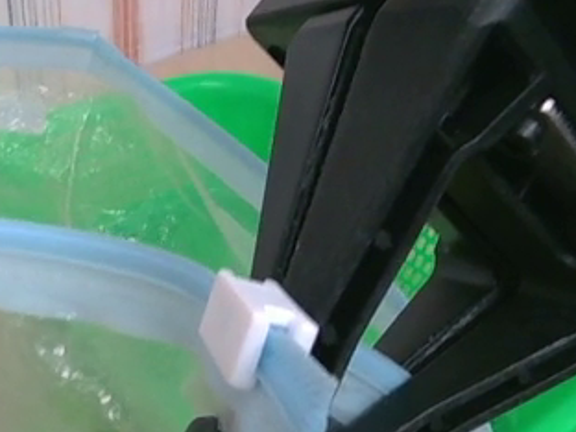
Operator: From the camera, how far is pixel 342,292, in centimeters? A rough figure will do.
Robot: I'd estimate 10 cm.
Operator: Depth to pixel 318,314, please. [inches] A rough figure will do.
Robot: About 4 in from the camera.
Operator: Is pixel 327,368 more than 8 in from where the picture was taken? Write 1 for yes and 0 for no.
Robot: 0
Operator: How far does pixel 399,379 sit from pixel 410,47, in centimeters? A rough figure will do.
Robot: About 5 cm apart.
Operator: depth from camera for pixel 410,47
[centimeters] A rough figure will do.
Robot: 10 cm, roughly.
